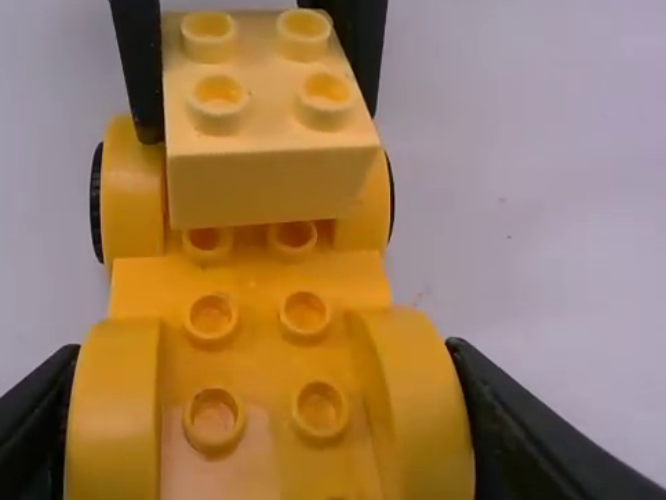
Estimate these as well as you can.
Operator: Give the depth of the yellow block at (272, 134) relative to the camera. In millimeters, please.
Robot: It's about 83 mm away.
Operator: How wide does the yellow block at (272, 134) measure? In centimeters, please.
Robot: Roughly 3.2 cm.
